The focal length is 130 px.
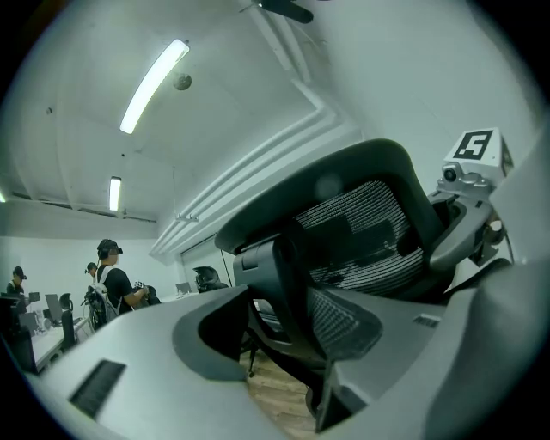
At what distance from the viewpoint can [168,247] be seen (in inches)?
112.89

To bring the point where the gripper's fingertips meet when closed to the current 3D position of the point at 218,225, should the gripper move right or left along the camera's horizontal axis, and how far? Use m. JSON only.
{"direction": "left", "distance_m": 1.016}

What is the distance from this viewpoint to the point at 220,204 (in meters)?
1.91

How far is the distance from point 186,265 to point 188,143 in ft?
9.59

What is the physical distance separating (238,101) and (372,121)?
1.73 m

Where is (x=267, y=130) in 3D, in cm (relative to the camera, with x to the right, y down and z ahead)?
(-10.9, -129.7, 163.4)

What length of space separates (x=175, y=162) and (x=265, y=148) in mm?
2081

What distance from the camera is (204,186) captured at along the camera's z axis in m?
2.18

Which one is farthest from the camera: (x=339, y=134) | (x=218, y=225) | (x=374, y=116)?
(x=218, y=225)

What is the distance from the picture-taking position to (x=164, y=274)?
291.8 centimetres

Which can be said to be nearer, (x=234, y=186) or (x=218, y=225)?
(x=234, y=186)

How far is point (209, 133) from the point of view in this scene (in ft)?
5.73

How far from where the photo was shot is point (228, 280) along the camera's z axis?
7.290ft

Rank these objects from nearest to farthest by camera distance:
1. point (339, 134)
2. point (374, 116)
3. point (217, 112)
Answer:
point (374, 116)
point (339, 134)
point (217, 112)

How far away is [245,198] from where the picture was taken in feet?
6.02

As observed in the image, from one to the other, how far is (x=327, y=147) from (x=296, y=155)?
37.1 cm

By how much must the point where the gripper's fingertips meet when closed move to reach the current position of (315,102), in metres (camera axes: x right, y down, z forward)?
(0.342, -1.078, 0.757)

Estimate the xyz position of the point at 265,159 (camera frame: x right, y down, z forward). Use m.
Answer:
(-0.096, -0.633, 1.261)

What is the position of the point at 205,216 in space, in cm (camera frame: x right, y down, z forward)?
(-119.3, -7.8, 207.1)

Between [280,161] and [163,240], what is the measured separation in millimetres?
2946

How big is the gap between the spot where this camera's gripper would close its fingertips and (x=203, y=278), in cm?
121.7

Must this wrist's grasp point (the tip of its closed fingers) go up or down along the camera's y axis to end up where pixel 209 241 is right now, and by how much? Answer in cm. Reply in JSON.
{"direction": "down", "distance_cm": 37.3}

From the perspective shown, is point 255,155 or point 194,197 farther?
point 194,197

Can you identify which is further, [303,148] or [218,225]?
[218,225]

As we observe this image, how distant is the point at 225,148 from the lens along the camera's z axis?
6.733ft

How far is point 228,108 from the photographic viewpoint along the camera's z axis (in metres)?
1.49

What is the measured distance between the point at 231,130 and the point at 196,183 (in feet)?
4.08
